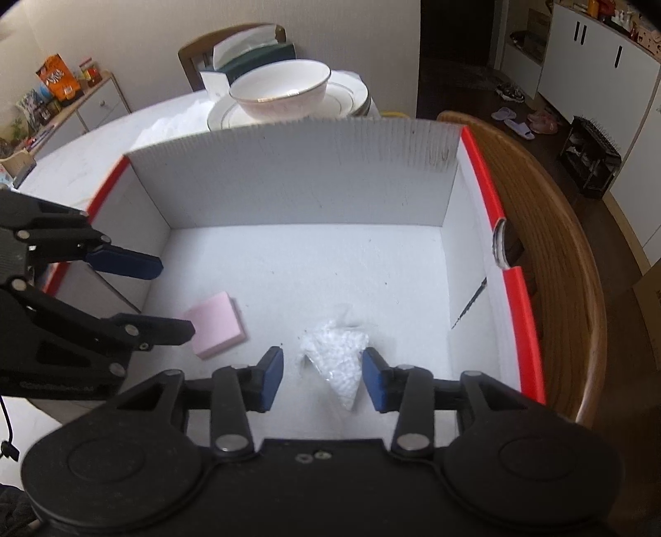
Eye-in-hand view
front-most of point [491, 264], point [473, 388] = point [473, 388]
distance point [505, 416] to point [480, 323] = 0.100m
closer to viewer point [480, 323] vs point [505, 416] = point [505, 416]
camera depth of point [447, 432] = 0.163m
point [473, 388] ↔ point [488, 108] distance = 2.290m
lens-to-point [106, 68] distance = 0.826m
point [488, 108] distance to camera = 1.657m
